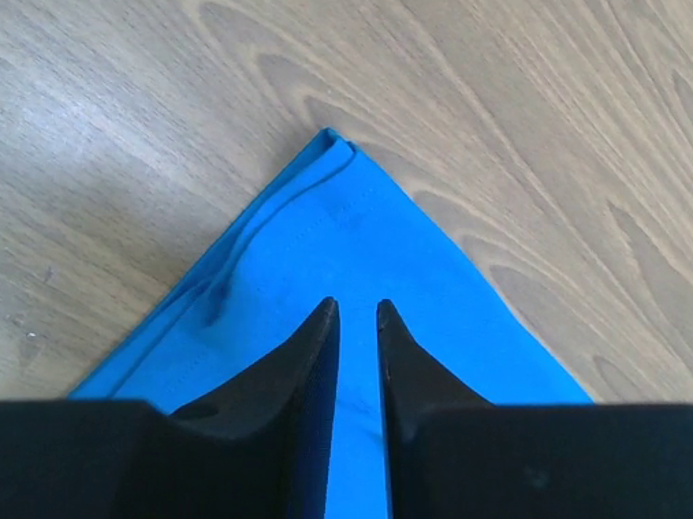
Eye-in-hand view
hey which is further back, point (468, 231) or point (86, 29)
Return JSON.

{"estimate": "point (468, 231)"}

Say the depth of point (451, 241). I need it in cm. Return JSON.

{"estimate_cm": 24.5}

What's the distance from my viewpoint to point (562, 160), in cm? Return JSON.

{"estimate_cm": 27.2}

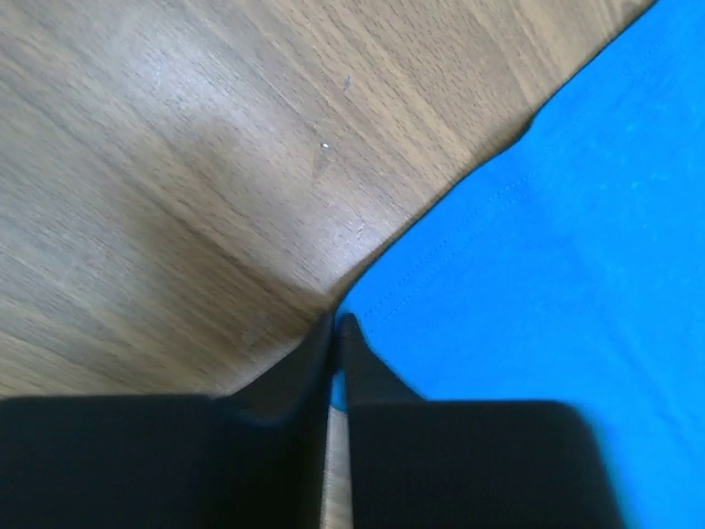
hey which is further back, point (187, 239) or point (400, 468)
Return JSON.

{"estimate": "point (187, 239)"}

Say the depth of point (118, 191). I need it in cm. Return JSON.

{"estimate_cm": 12.0}

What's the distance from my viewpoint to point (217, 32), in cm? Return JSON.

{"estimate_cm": 12.0}

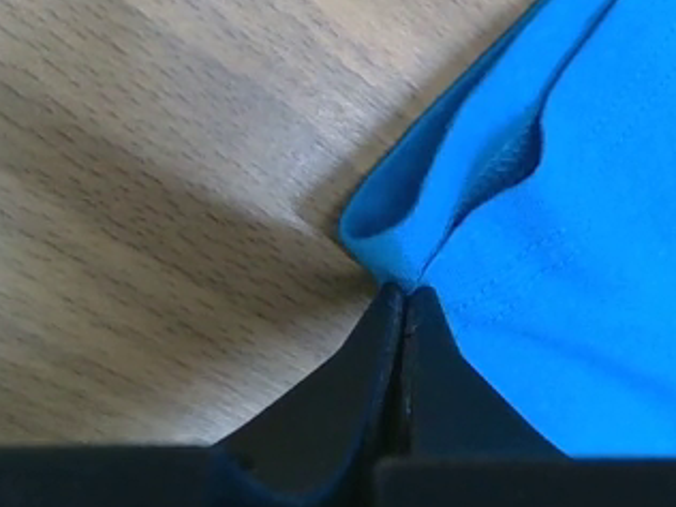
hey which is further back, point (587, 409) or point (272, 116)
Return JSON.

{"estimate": "point (587, 409)"}

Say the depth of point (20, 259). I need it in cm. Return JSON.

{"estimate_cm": 13.7}

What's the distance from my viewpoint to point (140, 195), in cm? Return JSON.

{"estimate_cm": 14.0}

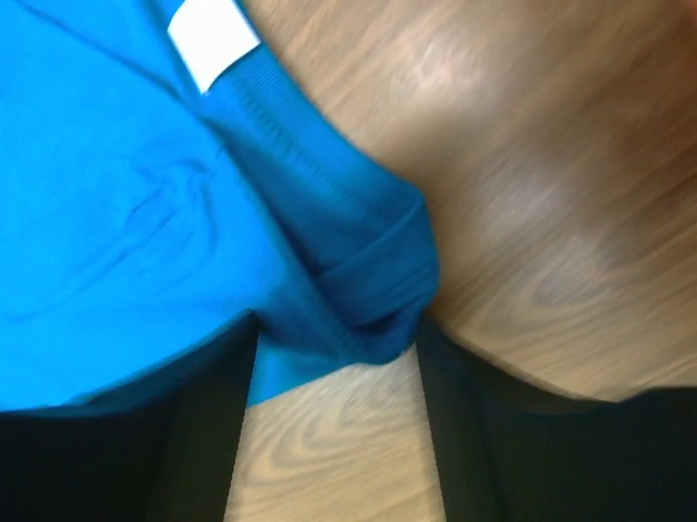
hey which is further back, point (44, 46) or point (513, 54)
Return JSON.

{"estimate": "point (44, 46)"}

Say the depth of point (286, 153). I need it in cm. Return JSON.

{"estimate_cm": 13.8}

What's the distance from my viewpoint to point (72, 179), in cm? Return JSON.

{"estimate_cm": 15.7}

